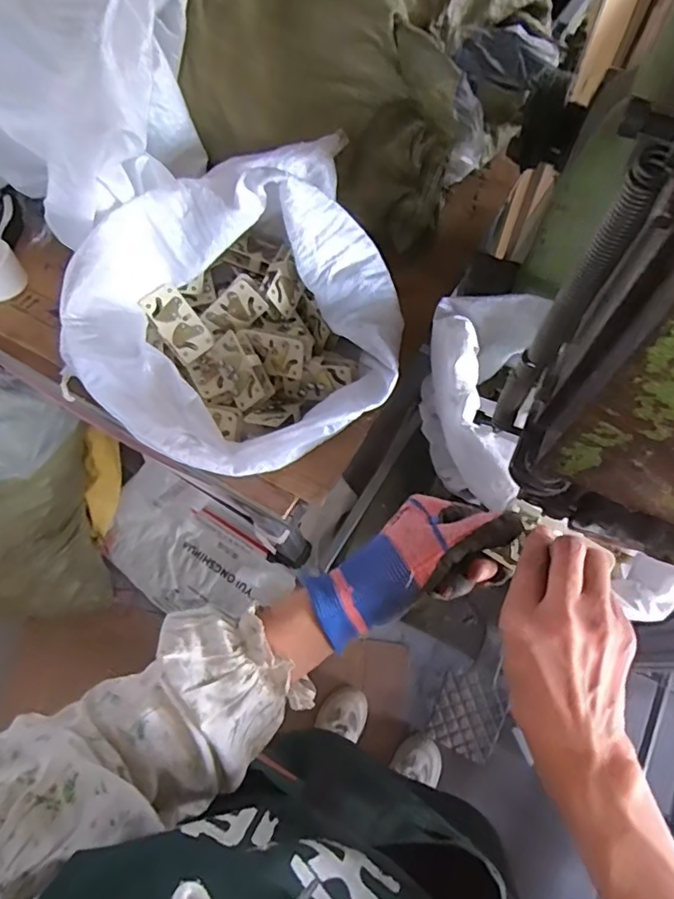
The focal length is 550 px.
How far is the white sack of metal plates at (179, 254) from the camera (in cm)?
55.5
